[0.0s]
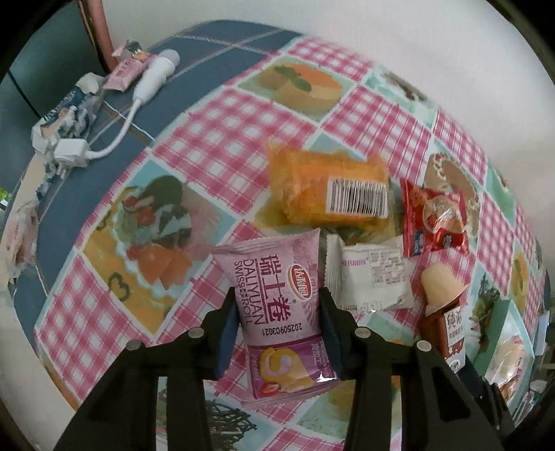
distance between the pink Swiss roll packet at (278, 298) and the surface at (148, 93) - 28 cm.
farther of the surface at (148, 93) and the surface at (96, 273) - The surface at (148, 93).
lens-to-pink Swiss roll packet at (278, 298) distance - 10 cm.
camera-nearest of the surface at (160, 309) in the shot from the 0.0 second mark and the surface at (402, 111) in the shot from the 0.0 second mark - The surface at (160, 309) in the shot from the 0.0 second mark.
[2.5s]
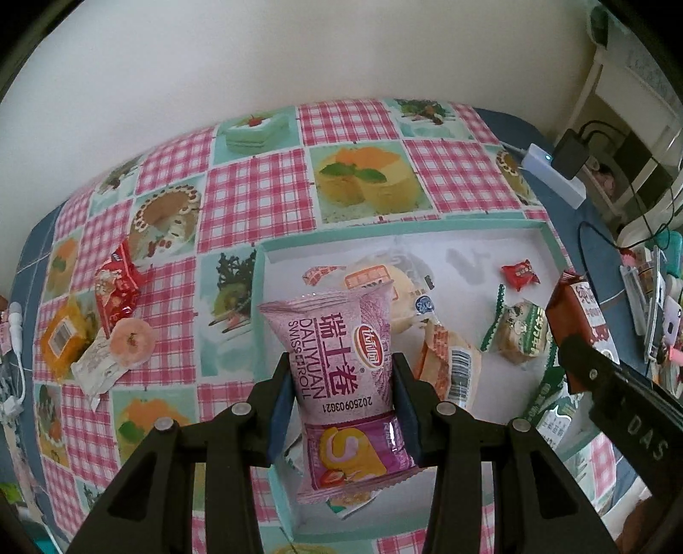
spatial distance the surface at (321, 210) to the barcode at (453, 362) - 18 cm.
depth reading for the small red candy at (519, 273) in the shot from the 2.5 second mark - 20 cm.
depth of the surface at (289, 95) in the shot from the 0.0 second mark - 21 cm.
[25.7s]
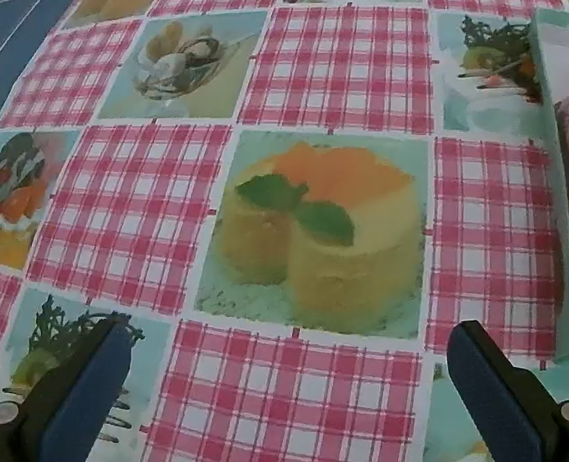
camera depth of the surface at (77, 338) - 22 cm.
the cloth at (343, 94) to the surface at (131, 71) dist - 17 cm.
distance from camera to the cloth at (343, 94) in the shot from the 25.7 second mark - 26 cm.
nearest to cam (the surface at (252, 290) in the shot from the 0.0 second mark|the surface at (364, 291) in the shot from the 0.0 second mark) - The surface at (252, 290) in the shot from the 0.0 second mark.
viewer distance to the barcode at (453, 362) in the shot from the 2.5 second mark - 14 cm.
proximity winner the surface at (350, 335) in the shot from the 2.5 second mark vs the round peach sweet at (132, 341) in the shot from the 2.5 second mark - The surface at (350, 335) in the shot from the 2.5 second mark.
